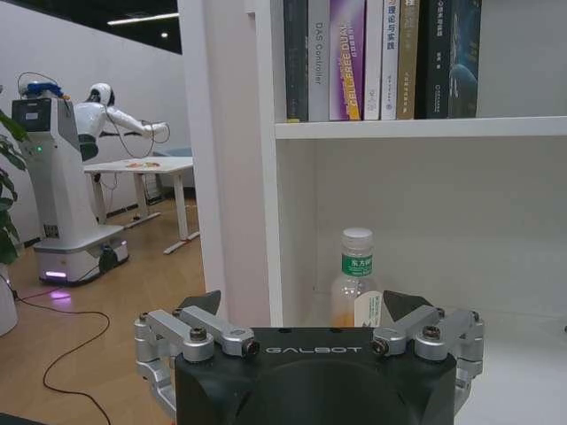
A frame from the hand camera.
depth of the spot at column 20, row 297
(A) 216.6 centimetres
(B) 370.1 centimetres
(A) 216.6 centimetres
So how far away from us is the small bottle at column 355, row 282 in this picture?
(A) 87.0 centimetres
(B) 43.1 centimetres
(C) 175.7 centimetres
(B) 43.1 centimetres
Let me know the depth of the spot at column 390, row 36.
(A) 109.6 centimetres
(B) 37.4 centimetres
(C) 21.9 centimetres
(D) 64.0 centimetres
(B) 37.4 centimetres
depth from camera for the spot at column 3, row 216
(A) 82.8 centimetres
(B) 41.0 centimetres
(C) 167.3 centimetres
(D) 337.8 centimetres
(C) 167.3 centimetres
Depth of the spot at column 204, row 34 from the viewer?
(A) 35.1 centimetres
(B) 60.5 centimetres
(B) 60.5 centimetres
I'm wondering how far the spot at column 390, row 36 is from the small bottle at column 355, row 282.
(A) 28.3 centimetres
(B) 51.9 centimetres
(C) 15.5 centimetres
(D) 95.0 centimetres
(A) 28.3 centimetres
Depth of the spot at column 66, row 15 from the viewer?
(A) 543.8 centimetres
(B) 1183.9 centimetres
(C) 2577.7 centimetres
(D) 249.8 centimetres
(A) 543.8 centimetres
